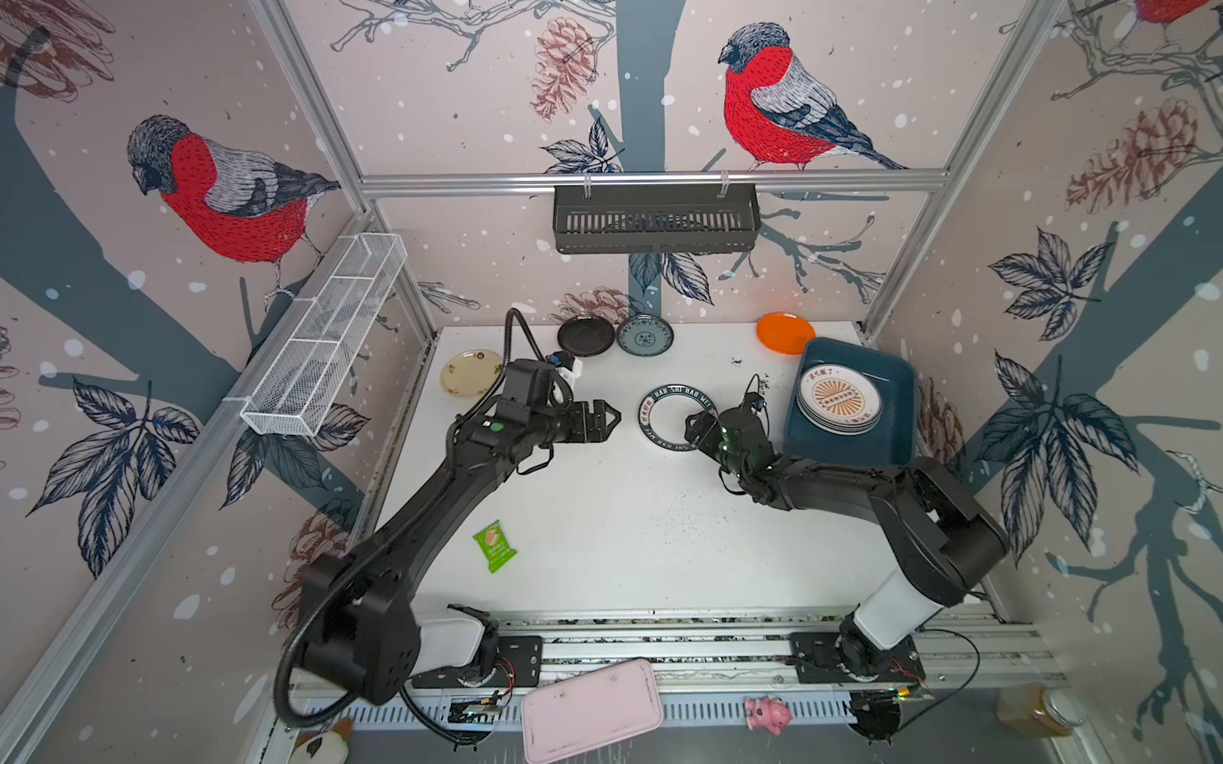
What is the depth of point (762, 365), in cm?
115.2
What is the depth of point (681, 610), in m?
0.812
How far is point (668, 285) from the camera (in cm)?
118.2
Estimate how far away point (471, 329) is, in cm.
124.3
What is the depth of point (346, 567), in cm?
41.6
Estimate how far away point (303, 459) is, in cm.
80.9
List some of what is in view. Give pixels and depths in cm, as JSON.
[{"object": "small green patterned plate", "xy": [641, 333], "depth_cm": 121.1}, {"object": "orange plastic plate", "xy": [788, 333], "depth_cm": 120.5}, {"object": "white wire mesh shelf", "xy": [290, 398], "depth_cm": 70.6}, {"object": "green snack packet", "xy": [492, 538], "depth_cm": 86.1}]
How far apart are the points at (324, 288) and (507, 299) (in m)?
0.462
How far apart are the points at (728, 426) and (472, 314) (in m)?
0.793
